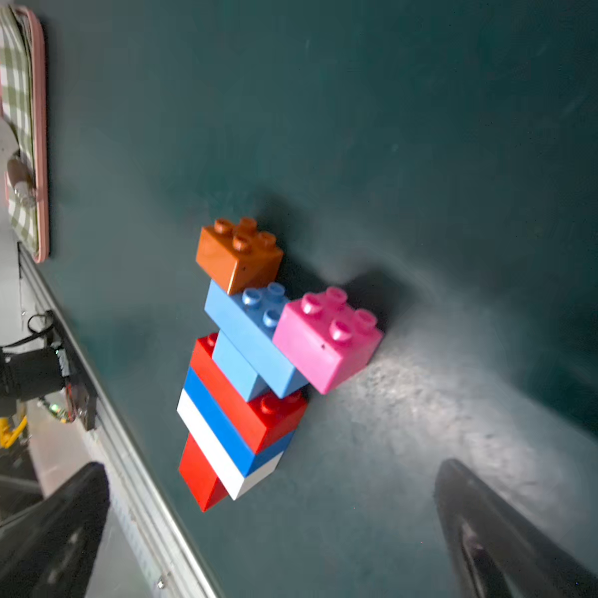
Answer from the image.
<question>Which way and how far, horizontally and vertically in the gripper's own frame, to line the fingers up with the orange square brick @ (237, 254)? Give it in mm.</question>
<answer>The sideways and vertical offset from the gripper's axis to the orange square brick @ (237, 254) is 12 millimeters left and 32 millimeters up.</answer>
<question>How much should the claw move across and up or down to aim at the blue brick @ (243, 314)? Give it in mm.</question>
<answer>Needs 9 millimeters left and 8 millimeters up to point at the blue brick @ (243, 314).</answer>
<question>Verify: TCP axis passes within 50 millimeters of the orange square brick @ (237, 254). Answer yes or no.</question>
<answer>Yes.</answer>
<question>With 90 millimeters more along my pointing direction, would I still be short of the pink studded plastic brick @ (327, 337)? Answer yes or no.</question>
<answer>No.</answer>
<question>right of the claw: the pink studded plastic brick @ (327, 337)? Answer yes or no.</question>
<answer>Yes.</answer>
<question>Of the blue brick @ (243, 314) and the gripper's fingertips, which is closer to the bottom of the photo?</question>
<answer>The gripper's fingertips are closer to the bottom edge than the blue brick @ (243, 314).</answer>
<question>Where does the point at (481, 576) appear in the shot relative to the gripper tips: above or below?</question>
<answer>The point at (481, 576) appears below the gripper tips in the shot.</answer>
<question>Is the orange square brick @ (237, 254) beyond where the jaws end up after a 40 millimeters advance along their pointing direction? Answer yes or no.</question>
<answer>Yes.</answer>
